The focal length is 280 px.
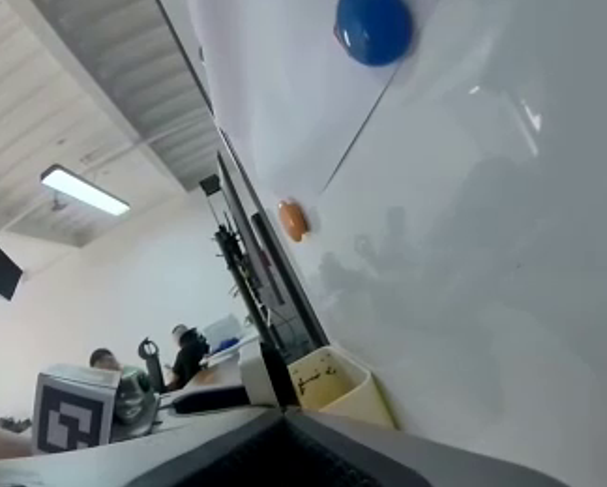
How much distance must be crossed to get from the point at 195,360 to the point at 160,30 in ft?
9.18

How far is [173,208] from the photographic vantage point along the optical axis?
3642 millimetres

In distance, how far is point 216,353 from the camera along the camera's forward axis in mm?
2735

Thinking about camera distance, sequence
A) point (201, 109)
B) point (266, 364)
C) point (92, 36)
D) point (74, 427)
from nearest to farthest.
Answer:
point (74, 427) → point (266, 364) → point (92, 36) → point (201, 109)

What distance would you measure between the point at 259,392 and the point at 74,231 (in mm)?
4491

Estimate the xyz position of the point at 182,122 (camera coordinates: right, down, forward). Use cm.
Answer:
(-124.3, -128.1, 270.9)

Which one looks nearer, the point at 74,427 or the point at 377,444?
the point at 377,444

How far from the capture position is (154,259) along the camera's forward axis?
3451mm

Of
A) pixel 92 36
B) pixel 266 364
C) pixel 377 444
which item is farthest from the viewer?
pixel 92 36

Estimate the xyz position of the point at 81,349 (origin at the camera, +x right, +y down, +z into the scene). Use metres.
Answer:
(-3.069, 1.420, 3.095)

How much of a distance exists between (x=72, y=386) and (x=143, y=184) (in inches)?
144.24

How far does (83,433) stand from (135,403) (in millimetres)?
57

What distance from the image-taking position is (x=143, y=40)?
163.6 centimetres

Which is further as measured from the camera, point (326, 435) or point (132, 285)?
point (132, 285)

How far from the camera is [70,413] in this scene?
144mm

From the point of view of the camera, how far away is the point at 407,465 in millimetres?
58

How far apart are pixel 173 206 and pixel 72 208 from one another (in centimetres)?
131.6

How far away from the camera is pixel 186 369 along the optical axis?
2345 mm

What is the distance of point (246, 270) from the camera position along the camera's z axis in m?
1.66

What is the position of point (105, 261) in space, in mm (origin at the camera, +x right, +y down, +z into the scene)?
(-2745, 209, 3417)

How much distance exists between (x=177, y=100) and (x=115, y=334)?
9.782 feet

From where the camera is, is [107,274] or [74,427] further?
[107,274]

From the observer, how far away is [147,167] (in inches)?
116.62
